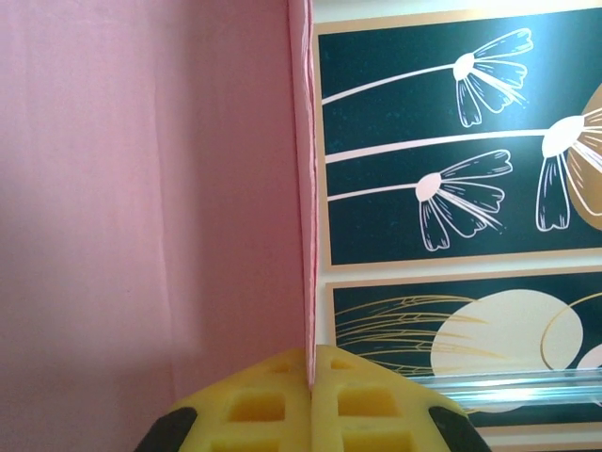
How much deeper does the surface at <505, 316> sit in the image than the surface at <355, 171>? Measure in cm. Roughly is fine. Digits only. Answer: 11
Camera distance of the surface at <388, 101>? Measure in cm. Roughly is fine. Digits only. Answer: 44
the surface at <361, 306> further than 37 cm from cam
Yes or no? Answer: yes
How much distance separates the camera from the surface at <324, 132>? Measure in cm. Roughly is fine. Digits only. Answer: 46
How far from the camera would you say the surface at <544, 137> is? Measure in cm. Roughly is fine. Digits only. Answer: 46
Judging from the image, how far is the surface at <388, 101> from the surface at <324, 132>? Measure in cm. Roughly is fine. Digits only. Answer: 9
